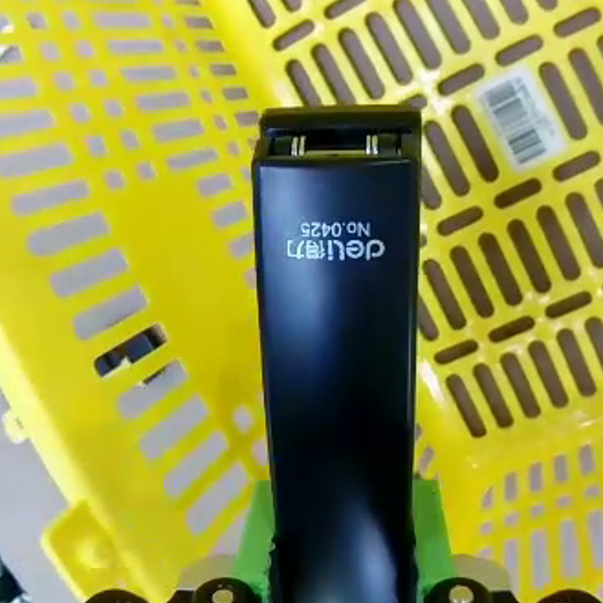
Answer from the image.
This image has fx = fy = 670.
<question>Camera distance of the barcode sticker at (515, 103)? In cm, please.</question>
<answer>26.1cm.</answer>
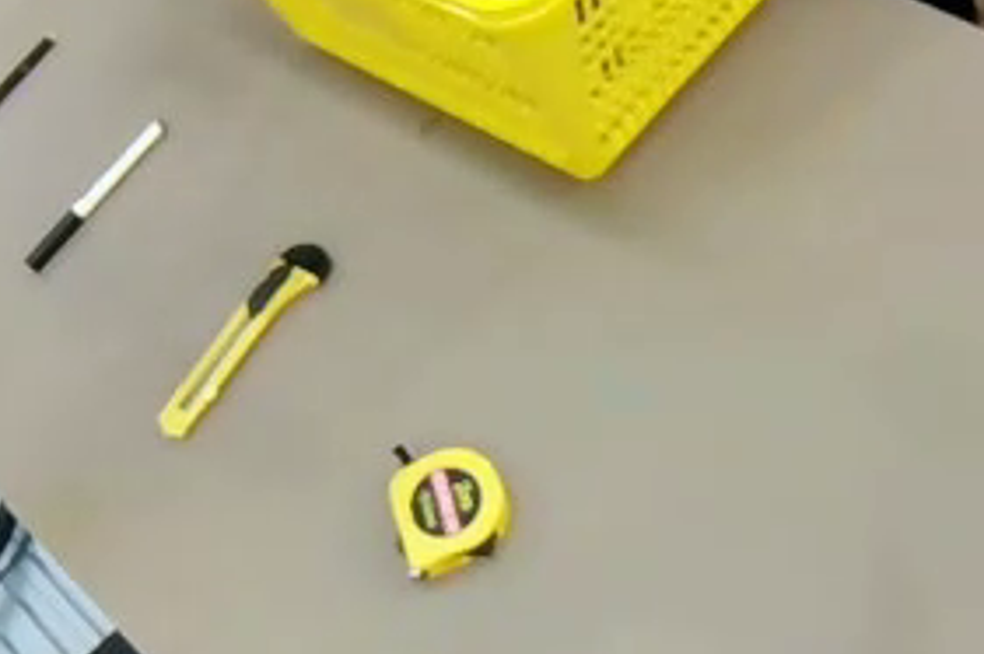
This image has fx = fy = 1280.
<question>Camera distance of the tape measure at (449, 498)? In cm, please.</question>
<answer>64.6cm.</answer>
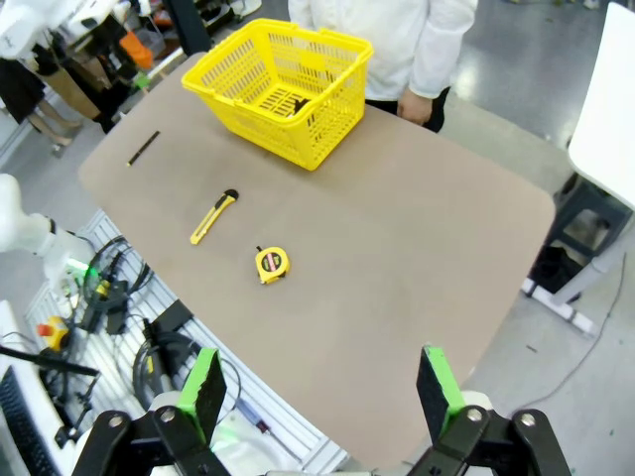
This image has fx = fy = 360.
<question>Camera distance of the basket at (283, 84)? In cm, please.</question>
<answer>86.7cm.</answer>
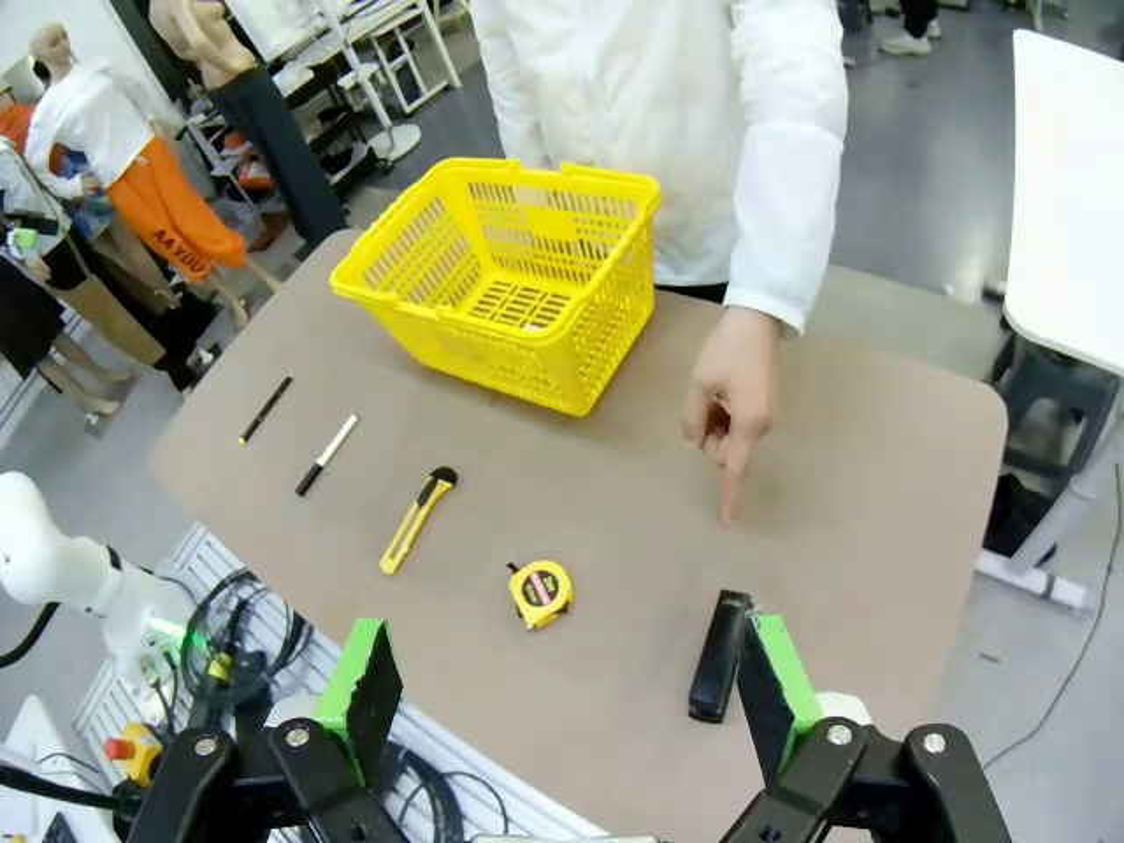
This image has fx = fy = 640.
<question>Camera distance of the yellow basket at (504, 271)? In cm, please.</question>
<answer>92.1cm.</answer>
